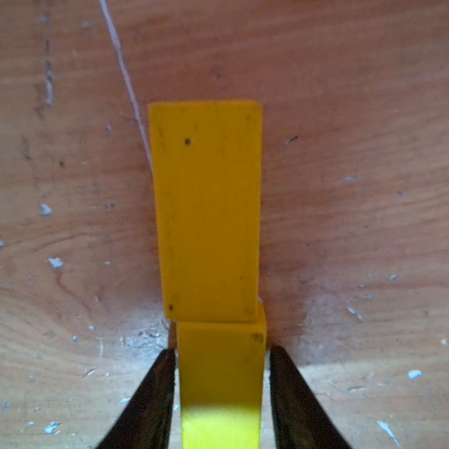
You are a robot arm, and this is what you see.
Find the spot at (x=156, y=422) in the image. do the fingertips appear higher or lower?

higher

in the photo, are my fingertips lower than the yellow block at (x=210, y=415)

no

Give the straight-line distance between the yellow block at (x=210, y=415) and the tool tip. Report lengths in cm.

roughly 1.6 centimeters

